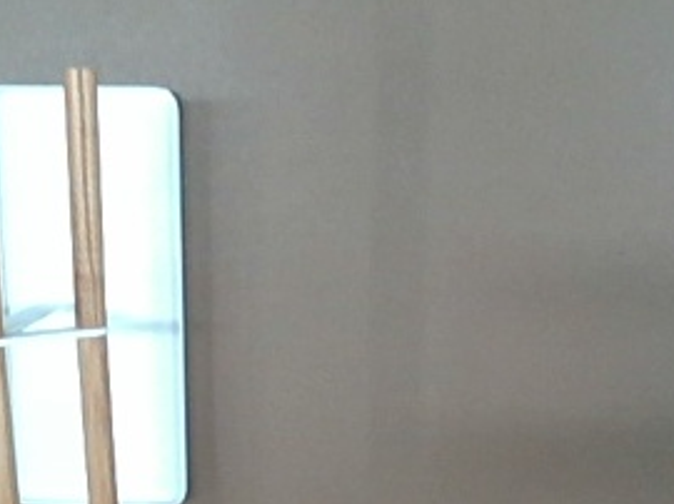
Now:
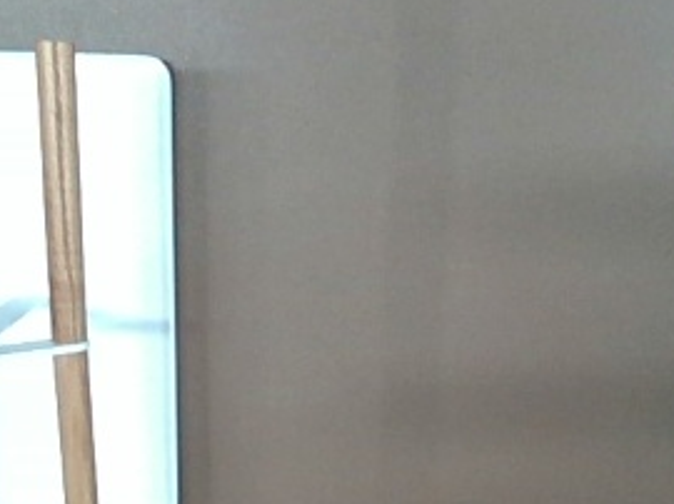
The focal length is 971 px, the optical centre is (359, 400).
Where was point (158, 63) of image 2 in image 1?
[167, 94]
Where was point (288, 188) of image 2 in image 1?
[282, 201]
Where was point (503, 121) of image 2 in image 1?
[470, 139]
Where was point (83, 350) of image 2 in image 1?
[103, 335]
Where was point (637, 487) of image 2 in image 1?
[603, 468]
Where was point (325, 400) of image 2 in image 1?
[318, 392]
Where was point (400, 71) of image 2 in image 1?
[379, 97]
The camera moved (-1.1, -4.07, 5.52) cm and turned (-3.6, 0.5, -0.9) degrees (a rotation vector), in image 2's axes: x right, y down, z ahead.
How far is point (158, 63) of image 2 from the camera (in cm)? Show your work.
Match in image 1: (167, 94)
Lens distortion: small
With the camera's turn undone = (167, 94) rotated by (3.6, -0.5, 0.9) degrees = (159, 22)
Disparity in y = 22 - 63 = -41 px
Pixels from centre = 22 - 400 = -378 px
Depth = (focal length * move down - pixels from centre * move ahead) / disparity = (971 * (-4.07) - (-378) * 5.52) / (-41) = (-3951.97 - (-2086.56)) / (-41) = -1865.41 / (-41) = 45.5 cm
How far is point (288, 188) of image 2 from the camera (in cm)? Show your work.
Match in image 1: (282, 201)
Lens distortion: small
With the camera's turn undone = (282, 201) rotated by (3.6, -0.5, 0.9) degrees = (276, 135)
Disparity in y = 135 - 188 = -53 px
Pixels from centre = 135 - 400 = -265 px
Depth = (focal length * move down - pixels from centre * move ahead) / disparity = (971 * (-4.07) - (-265) * 5.52) / (-53) = (-3951.97 - (-1462.8)) / (-53) = -2489.17 / (-53) = 47.0 cm
